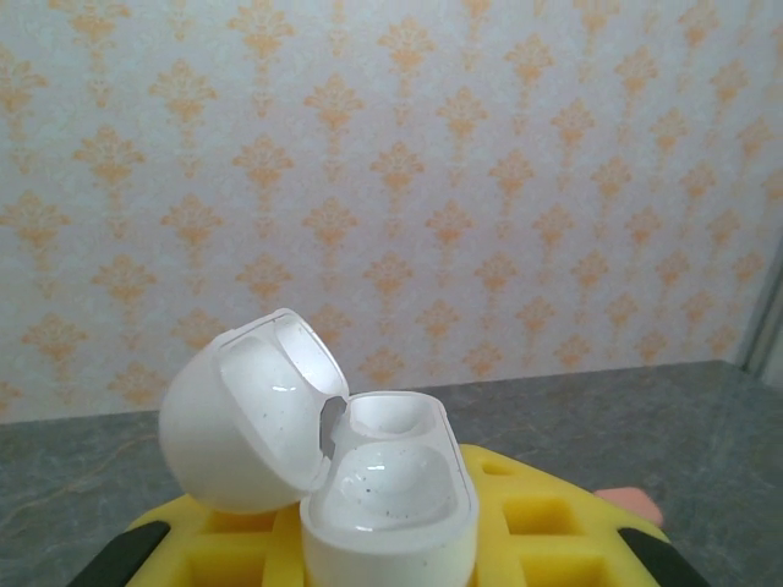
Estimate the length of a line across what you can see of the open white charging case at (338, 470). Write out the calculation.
Physical span ≈ 4.2 cm
Edges: (178, 374), (475, 554)
Span in pixels = √((475 - 178)² + (554 - 374)²) = 347 px
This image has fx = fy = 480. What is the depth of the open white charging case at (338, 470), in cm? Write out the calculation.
Distance = focal length · physical span / span in pixels = 480 · 4.2 / 347 = 5.8 cm
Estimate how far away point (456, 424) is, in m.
0.571
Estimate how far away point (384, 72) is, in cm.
49.2
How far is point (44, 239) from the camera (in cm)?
46.4
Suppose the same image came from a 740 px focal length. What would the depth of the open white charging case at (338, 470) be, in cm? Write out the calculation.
Distance = focal length · physical span / span in pixels = 740 · 4.2 / 347 = 9.0 cm
